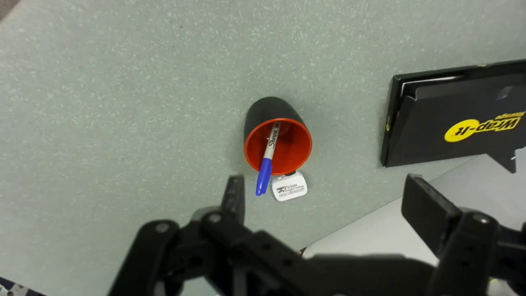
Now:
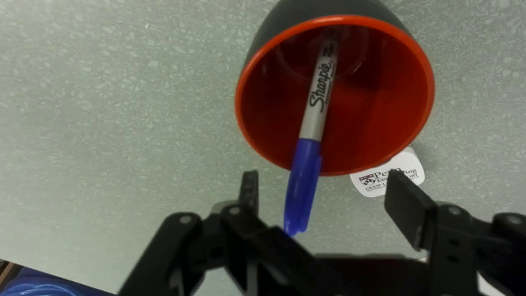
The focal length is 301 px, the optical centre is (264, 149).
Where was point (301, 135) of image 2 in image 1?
[264, 157]
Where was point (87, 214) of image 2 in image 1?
[80, 208]
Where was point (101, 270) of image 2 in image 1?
[54, 267]
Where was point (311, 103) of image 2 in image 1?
[269, 144]
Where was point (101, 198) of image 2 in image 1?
[102, 195]
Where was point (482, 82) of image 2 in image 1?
[330, 147]
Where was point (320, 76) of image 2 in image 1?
[273, 135]
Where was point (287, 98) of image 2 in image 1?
[254, 142]
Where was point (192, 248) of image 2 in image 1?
on the gripper
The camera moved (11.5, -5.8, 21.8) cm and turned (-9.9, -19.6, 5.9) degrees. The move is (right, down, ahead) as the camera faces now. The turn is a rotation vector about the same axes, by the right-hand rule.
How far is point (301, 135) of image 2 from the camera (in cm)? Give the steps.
In image 1: (264, 157)
Lens distortion: small
With the camera's turn undone = (264, 157) rotated by (9.9, 19.6, -5.9) degrees = (370, 97)
Disparity in x = 370 - 301 = 69 px
Pixels from centre = 370 - 264 = 106 px
Depth = (focal length * move right - pixels from centre * move ahead) / disparity = (301 * 11.5 - 106 * 21.8) / 69 = (3461.5 - 2310.8) / 69 = 1150.7 / 69 = 16.7 cm
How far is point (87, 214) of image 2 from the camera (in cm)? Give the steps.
In image 1: (80, 208)
Lens distortion: small
With the camera's turn undone = (80, 208) rotated by (9.9, 19.6, -5.9) degrees = (206, 162)
Disparity in x = 206 - 87 = 119 px
Pixels from centre = 206 - 264 = -58 px
Depth = (focal length * move right - pixels from centre * move ahead) / disparity = (301 * 11.5 - (-58) * 21.8) / 119 = (3461.5 - (-1264.4)) / 119 = 4725.9 / 119 = 39.7 cm
